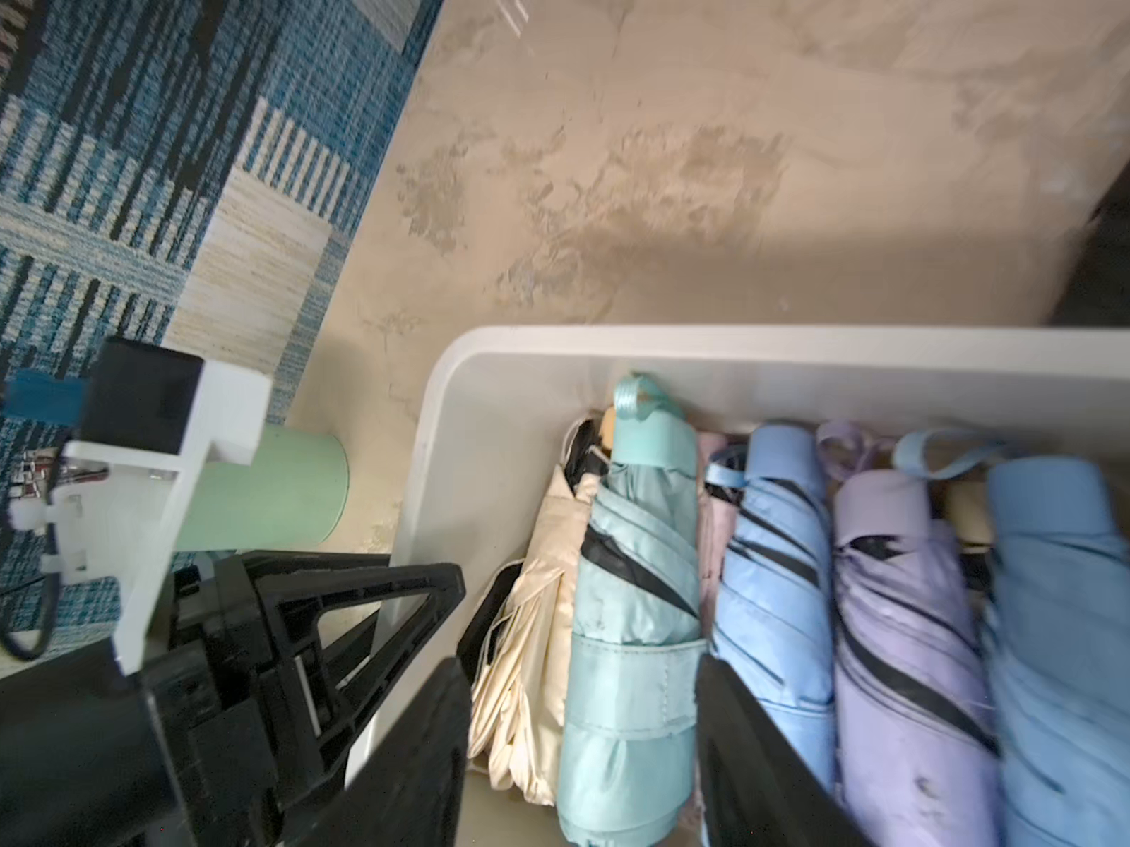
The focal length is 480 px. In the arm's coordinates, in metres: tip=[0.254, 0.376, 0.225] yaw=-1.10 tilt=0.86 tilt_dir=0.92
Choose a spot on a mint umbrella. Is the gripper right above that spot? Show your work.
Mint umbrella: pixel (638, 588)
Where the gripper would land: (712, 631)
Error right in the image ≈ -0.022 m
Error up in the image ≈ 0.016 m
Image right, in the arm's axes = (cos(yaw), sin(yaw)) = (cos(-1.10), sin(-1.10)) = (0.454, -0.891)
Image up, in the arm's axes = (-sin(yaw), cos(yaw)) = (0.891, 0.454)
Move = error right · image right + error up · image up = -0.022 · (0.454, -0.891) + 0.016 · (0.891, 0.454) = (0.004, 0.027) m
Goal = tip + move = (0.254, 0.376) + (0.004, 0.027) = (0.258, 0.403) m
Length of the move = √(0.004² + 0.027²) = 0.027 m
Lined up (within 0.02 m)? 0.027 ≥ 0.02, so no
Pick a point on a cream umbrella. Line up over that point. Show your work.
Cream umbrella: pixel (536, 588)
Where the gripper would land: (712, 631)
Error right in the image ≈ -0.082 m
Error up in the image ≈ 0.015 m
Image right, in the arm's axes = (cos(yaw), sin(yaw)) = (cos(-1.10), sin(-1.10)) = (0.454, -0.891)
Image up, in the arm's axes = (-sin(yaw), cos(yaw)) = (0.891, 0.454)
Move = error right · image right + error up · image up = -0.082 · (0.454, -0.891) + 0.015 · (0.891, 0.454) = (-0.024, 0.080) m
Goal = tip + move = (0.254, 0.376) + (-0.024, 0.080) = (0.230, 0.456) m
Length of the move = √((-0.024)² + 0.080²) = 0.084 m
Lined up before moving (within 0.02 m)? 0.084 ≥ 0.02, so no
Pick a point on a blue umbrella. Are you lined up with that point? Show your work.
Blue umbrella: pixel (777, 573)
Where the gripper would land: (712, 631)
Error right in the image ≈ 0.028 m
Error up in the image ≈ 0.022 m
Image right, in the arm's axes = (cos(yaw), sin(yaw)) = (cos(-1.10), sin(-1.10)) = (0.454, -0.891)
Image up, in the arm's axes = (-sin(yaw), cos(yaw)) = (0.891, 0.454)
Move = error right · image right + error up · image up = 0.028 · (0.454, -0.891) + 0.022 · (0.891, 0.454) = (0.032, -0.015) m
Goal = tip + move = (0.254, 0.376) + (0.032, -0.015) = (0.286, 0.361) m
Length of the move = √(0.032² + (-0.015)²) = 0.035 m
Lined up (within 0.02 m)? 0.035 ≥ 0.02, so no
